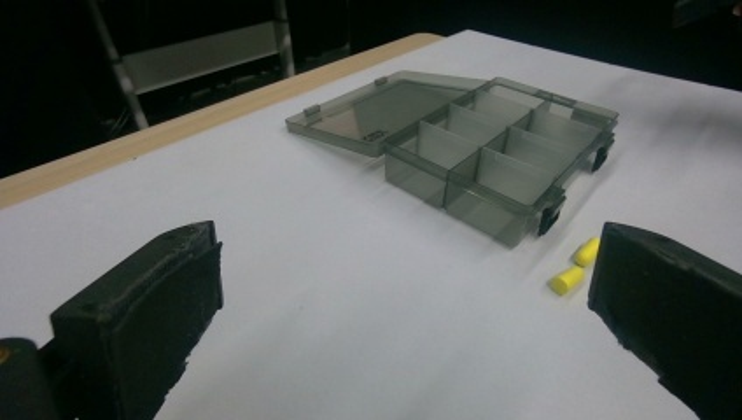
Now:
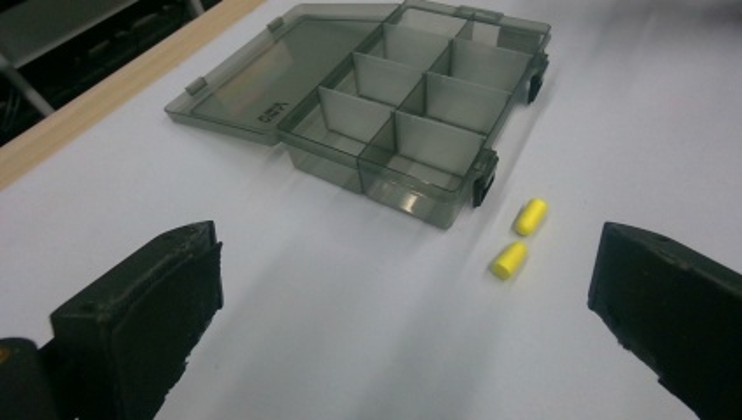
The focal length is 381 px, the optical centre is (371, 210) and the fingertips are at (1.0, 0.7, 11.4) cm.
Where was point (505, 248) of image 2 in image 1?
[565, 270]
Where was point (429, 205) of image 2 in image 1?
[505, 221]
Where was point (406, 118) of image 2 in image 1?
[491, 153]
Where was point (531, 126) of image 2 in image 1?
[593, 189]
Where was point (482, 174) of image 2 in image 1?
[551, 204]
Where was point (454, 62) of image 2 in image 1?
[531, 126]
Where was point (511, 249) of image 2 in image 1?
[571, 270]
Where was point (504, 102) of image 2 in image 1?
[574, 158]
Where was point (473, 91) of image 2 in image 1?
[547, 147]
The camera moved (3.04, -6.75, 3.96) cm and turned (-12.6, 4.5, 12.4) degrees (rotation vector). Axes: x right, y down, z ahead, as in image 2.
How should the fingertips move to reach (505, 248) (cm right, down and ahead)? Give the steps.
Match in image 1: (565, 270)
Lens distortion: small
With the camera's turn undone = (565, 270) rotated by (12.6, -4.5, -12.4) degrees = (528, 147)
Parallax in y = 147 − 248 = -101 px
Pixels from centre = 147 − 210 = -63 px
Depth = (focal length × move down − pixels from centre × move ahead) ÷ parallax = (381 × (-6.75) − (-63) × 3.96) ÷ (-101) = (-2571.75 − (-249.48)) ÷ (-101) = -2322.27 ÷ (-101) = 23.0 cm
Right of the camera = (x − centre x) × depth ÷ focal length = (505 − 371) × 23.0 ÷ 381 = 8.1 cm
Down from the camera = (y − centre y) × depth ÷ focal length = (248 − 210) × 23.0 ÷ 381 = 2.3 cm
From the fingertips = (right, down, depth) − fingertips = (8.1, 2.3, 23.0) − (1.0, 0.7, 11.4) = (7.1, 1.6, 11.6) cm
Between the fingers? no
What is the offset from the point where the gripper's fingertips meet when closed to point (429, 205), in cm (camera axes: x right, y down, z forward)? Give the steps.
Match in image 1: (505, 221)
Lens distortion: small
With the camera's turn undone = (505, 221) rotated by (12.6, -4.5, -12.4) degrees = (465, 111)
Parallax in y = 111 − 205 = -94 px
Pixels from centre = 111 − 210 = -99 px
Depth = (focal length × move down − pixels from centre × move ahead) ÷ parallax = (381 × (-6.75) − (-99) × 3.96) ÷ (-94) = (-2571.75 − (-392.04)) ÷ (-94) = -2179.71 ÷ (-94) = 23.2 cm
Right of the camera = (x − centre x) × depth ÷ focal length = (429 − 371) × 23.2 ÷ 381 = 3.5 cm
Down from the camera = (y − centre y) × depth ÷ focal length = (205 − 210) × 23.2 ÷ 381 = -0.3 cm
From the fingertips = (right, down, depth) − fingertips = (3.5, -0.3, 23.2) − (1.0, 0.7, 11.4) = (2.5, -1.0, 11.8) cm
Between the fingers? no
